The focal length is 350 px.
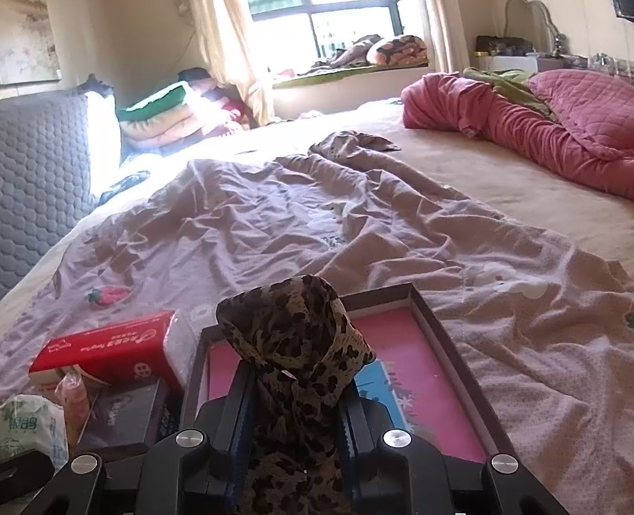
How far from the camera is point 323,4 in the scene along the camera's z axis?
2.905 meters

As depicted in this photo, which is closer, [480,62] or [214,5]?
[214,5]

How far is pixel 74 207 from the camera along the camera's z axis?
3.517ft

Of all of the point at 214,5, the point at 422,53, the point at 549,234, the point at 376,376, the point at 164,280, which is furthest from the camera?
the point at 422,53

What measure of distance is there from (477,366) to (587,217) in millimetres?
390

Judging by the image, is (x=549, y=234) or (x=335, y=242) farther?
(x=335, y=242)

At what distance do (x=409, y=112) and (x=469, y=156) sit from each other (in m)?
0.394

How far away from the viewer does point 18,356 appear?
39.1cm

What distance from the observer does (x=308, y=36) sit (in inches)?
120.82

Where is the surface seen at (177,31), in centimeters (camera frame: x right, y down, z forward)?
(-106.0, -181.0, 221.9)

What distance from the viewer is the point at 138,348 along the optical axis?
0.871ft

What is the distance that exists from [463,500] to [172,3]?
3.136m

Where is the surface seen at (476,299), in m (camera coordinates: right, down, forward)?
(0.164, 0.041, 0.337)

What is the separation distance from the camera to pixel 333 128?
133.0 centimetres

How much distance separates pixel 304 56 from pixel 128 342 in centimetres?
356.2

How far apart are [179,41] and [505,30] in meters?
2.849

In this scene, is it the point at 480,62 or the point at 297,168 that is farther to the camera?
the point at 480,62

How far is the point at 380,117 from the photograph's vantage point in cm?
143.3

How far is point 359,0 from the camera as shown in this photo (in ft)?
9.569

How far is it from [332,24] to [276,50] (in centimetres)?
63.7

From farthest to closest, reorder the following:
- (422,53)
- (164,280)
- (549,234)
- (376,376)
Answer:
(422,53) > (164,280) > (549,234) > (376,376)

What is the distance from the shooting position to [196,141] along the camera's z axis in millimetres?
1769

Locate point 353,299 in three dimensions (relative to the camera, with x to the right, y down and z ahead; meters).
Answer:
(0.037, 0.042, 0.355)
